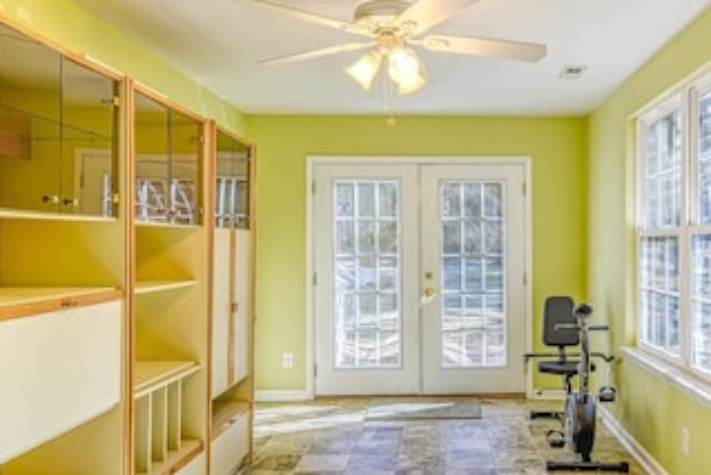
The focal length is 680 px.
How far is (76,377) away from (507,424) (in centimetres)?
320

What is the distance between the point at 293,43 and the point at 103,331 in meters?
1.94

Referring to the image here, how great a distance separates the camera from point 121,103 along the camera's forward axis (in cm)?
268

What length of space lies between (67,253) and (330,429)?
8.71 ft

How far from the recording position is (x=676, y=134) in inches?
142

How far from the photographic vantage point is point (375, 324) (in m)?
5.75

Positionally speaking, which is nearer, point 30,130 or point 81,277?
point 30,130

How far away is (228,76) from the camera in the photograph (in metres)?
4.70

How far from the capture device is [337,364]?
580cm

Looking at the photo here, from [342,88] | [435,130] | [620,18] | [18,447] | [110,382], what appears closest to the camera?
[18,447]

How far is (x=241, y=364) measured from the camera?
13.4 feet

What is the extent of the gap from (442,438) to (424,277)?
1.55 meters

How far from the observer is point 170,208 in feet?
10.6

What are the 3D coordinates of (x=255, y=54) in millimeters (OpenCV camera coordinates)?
(-527, -1030, 4074)

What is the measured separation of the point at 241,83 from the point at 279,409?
2505mm

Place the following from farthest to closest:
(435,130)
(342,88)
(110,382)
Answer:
(435,130), (342,88), (110,382)

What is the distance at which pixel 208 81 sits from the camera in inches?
192

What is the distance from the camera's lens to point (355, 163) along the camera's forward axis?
5.75 metres

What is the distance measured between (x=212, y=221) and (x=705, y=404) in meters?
2.51

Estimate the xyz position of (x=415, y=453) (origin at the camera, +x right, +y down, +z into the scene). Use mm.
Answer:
(392, 1353, 4180)

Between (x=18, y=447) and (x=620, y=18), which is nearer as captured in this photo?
(x=18, y=447)

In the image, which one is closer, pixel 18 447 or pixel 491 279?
pixel 18 447

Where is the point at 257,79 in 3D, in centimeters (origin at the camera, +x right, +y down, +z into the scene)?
(-59, -103, 468)
